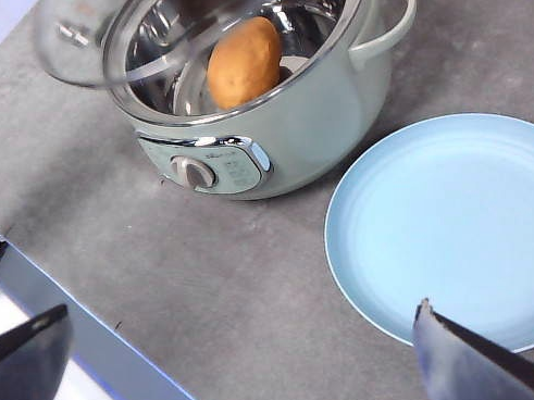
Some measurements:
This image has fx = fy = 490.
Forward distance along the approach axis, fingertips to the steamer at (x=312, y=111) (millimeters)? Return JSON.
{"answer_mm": 262}
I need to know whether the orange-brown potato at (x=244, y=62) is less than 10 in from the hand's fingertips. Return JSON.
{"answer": false}
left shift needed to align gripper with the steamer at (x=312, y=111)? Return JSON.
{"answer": false}
